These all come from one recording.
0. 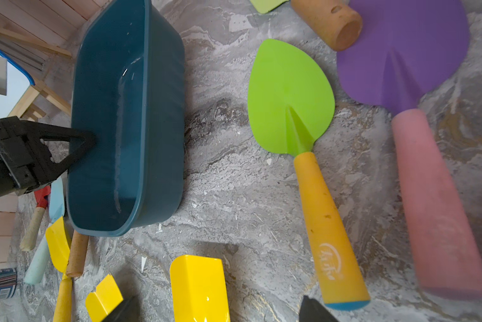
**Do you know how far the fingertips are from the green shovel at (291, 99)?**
17.2 cm

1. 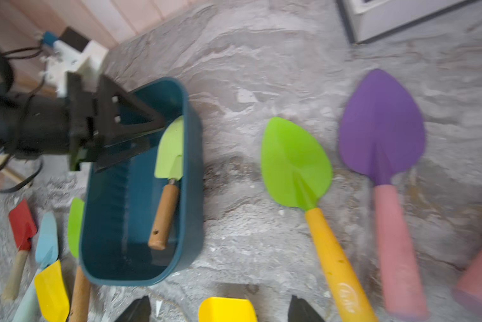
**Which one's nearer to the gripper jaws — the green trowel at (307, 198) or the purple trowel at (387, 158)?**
the green trowel

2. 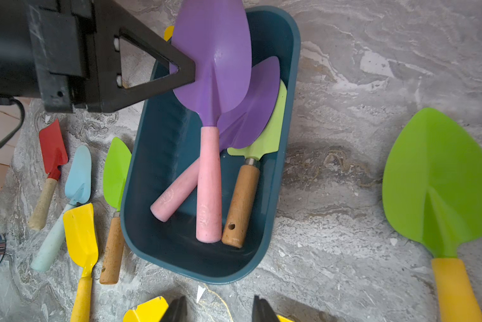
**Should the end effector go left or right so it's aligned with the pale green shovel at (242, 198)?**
right

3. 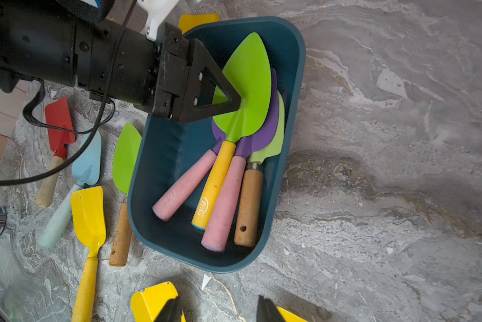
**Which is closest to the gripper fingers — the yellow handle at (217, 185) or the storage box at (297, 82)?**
the yellow handle

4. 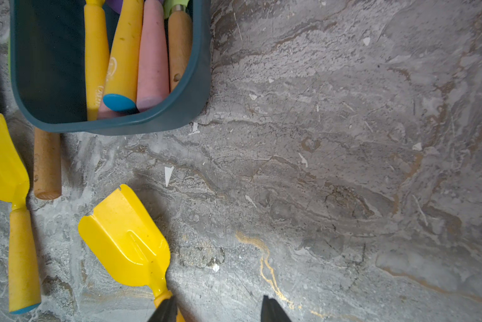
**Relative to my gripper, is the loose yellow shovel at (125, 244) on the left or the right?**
left

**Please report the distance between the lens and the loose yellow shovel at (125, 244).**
21.4 cm

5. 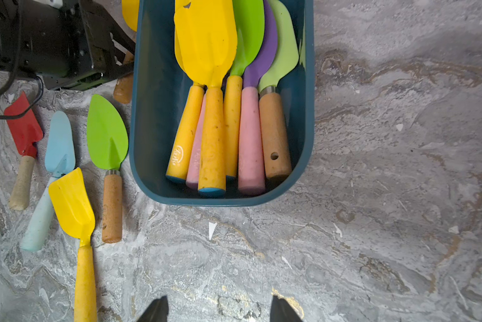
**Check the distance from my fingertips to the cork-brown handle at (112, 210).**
21.2 cm

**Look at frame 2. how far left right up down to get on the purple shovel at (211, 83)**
left: 1.0 cm, up: 8.1 cm

